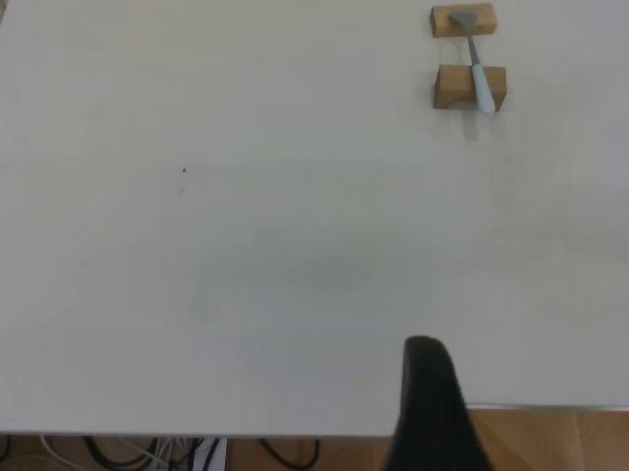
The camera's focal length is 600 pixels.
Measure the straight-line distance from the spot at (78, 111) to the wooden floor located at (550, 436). Roughly 114.8 cm in a straight line.
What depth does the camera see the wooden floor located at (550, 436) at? Depth: 129.7 cm.
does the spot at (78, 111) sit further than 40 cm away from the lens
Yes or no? Yes
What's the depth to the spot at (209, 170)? Maybe 55.6 cm.
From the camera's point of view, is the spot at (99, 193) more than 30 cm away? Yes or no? Yes
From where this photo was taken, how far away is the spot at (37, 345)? It's about 48.7 cm away.
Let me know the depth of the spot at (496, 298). Around 48.9 cm.
